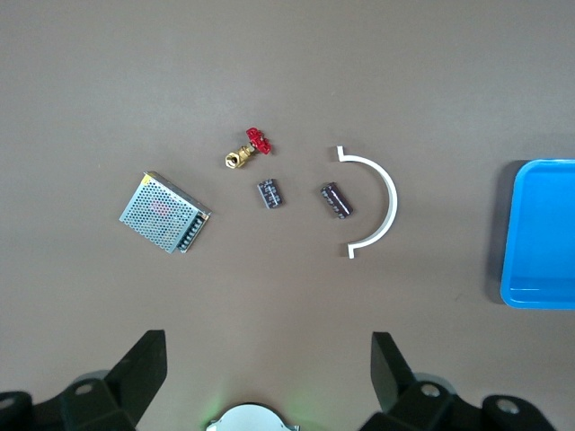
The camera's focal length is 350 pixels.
1. If I'm looking through this camera, how far away is the point at 278,161?
61.5 centimetres or so.
2. The point at 383,23 and the point at 147,189: distance?
Approximately 48.0 centimetres.
3. Estimate the distance that separates the point at 367,182 and the point at 274,74.
It comes to 24.5 centimetres.
4. Length of the straight line joining the point at 259,200 and the point at 278,161?
The distance is about 7.9 centimetres.
5. If I'm looking through this camera, how far away is the point at 147,189?
About 59.7 centimetres.
6. camera to the point at 367,182 distance pls
About 61.5 centimetres.
7. I need to know: is the point at 259,200 over 81 centimetres from the camera? True or false?
false
